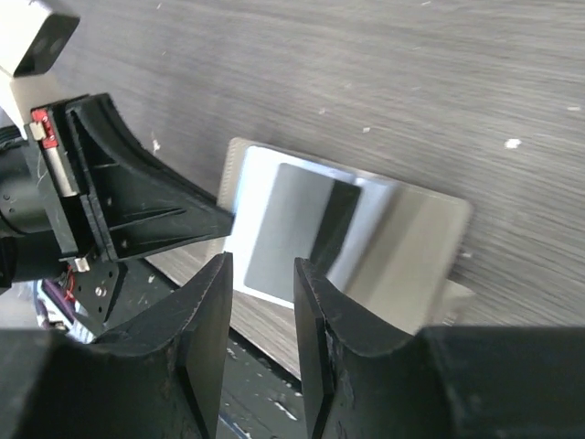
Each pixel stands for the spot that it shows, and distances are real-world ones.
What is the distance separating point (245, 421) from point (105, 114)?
0.239 meters

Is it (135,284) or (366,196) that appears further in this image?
(135,284)

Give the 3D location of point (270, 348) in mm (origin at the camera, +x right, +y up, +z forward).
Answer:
(-17, -94, 288)

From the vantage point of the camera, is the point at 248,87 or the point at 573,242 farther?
the point at 248,87

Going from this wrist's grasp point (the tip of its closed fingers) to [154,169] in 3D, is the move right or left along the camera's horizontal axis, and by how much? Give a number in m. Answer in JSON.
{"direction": "left", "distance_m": 0.075}

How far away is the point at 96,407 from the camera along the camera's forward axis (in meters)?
0.041

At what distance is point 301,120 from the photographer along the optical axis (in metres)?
0.274

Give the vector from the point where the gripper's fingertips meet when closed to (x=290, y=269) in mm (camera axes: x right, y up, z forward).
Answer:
(11, -15, 106)

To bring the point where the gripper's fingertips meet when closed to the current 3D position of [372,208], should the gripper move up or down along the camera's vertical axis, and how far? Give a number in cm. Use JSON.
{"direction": "up", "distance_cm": 2.4}

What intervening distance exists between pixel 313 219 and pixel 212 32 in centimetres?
18.4

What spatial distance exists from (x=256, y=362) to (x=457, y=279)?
6.11 inches

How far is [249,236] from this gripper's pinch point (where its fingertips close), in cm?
10.8

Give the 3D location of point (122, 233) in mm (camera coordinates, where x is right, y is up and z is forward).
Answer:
(-109, -9, 246)

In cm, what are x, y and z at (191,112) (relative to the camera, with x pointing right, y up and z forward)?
(-8.5, 9.0, 32.8)

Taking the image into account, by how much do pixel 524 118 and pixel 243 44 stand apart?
0.653 feet

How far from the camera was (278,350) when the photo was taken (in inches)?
11.18

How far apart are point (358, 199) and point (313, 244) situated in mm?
39

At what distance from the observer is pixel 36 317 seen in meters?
0.456

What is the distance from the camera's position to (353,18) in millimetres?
256

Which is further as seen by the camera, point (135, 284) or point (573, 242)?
point (135, 284)

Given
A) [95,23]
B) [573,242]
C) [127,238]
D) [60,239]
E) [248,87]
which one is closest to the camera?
[573,242]

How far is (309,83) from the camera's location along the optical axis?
0.272 meters

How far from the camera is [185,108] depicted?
33.1 cm

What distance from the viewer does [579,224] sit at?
19.7cm

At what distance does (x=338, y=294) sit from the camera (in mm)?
104

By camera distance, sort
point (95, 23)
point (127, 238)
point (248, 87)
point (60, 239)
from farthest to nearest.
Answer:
point (95, 23), point (248, 87), point (127, 238), point (60, 239)

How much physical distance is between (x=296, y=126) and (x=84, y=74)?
0.277 meters
